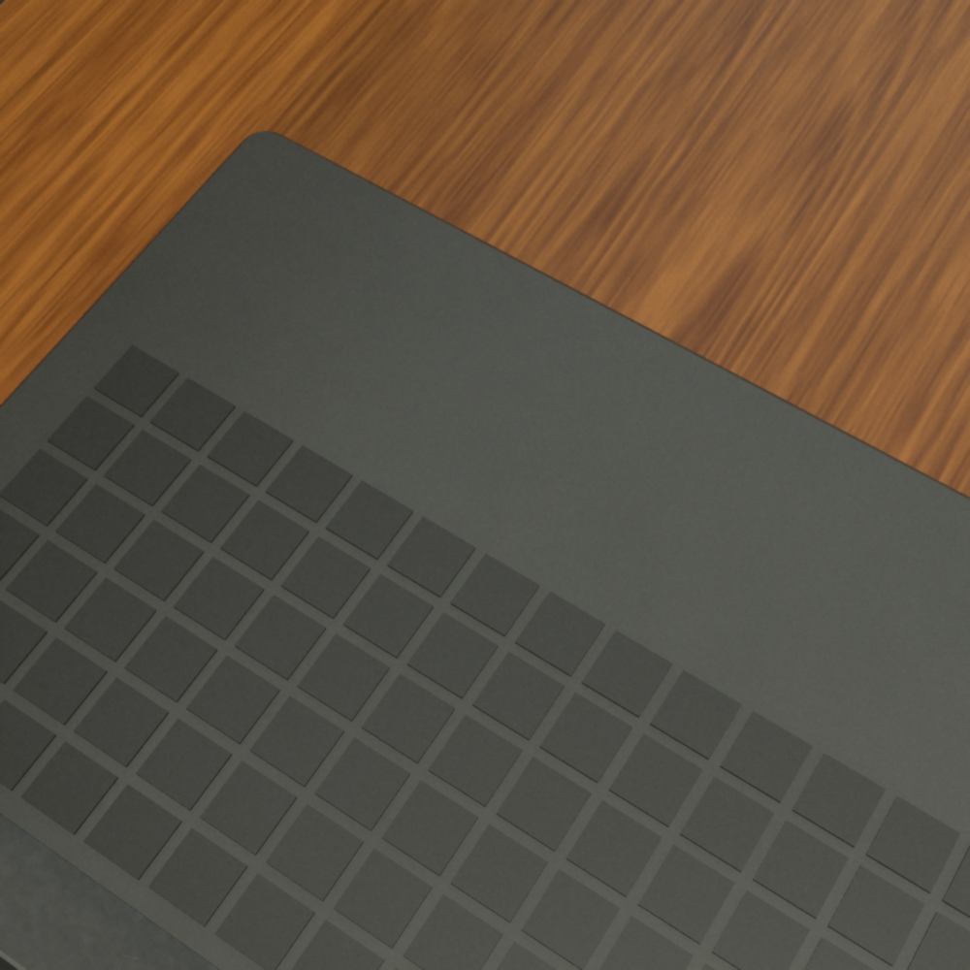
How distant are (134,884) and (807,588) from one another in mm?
176

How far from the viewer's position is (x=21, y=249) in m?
0.437

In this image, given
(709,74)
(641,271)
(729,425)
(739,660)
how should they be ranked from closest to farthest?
(739,660), (729,425), (641,271), (709,74)

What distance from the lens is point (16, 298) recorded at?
0.429m

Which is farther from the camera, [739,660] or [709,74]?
[709,74]

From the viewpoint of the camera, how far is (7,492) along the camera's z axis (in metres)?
0.387

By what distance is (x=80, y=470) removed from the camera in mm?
390

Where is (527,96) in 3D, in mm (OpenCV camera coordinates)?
(13, -119, 462)

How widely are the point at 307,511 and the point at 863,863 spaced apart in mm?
159

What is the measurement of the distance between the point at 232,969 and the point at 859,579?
0.176 meters

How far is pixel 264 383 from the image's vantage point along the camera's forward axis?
1.319ft

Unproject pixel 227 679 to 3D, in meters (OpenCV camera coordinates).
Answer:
(-0.062, 0.047, 0.363)

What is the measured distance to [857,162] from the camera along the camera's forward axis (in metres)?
0.450

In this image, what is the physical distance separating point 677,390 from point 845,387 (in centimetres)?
5.0

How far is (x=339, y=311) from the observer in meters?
0.412

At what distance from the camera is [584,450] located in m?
0.392

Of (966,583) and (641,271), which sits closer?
(966,583)

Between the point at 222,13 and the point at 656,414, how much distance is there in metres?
0.201

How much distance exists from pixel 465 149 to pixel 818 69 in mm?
114

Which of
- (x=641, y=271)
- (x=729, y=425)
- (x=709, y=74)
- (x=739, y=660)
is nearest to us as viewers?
(x=739, y=660)

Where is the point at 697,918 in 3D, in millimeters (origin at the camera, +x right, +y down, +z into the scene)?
(48, 97, 337)

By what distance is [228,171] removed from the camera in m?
0.435

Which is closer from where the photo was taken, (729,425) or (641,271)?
(729,425)
